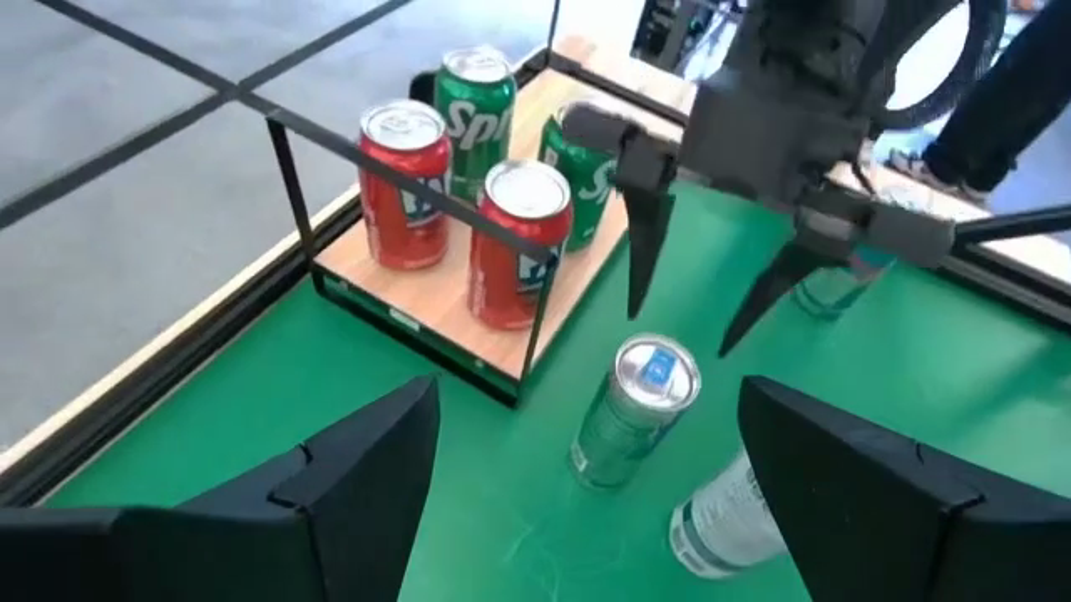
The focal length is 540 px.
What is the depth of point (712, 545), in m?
0.349
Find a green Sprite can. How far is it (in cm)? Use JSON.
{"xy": [474, 81], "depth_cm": 41.7}
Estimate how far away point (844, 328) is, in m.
0.565
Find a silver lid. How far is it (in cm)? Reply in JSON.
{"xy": [526, 183], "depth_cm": 35.6}
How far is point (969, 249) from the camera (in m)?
0.632
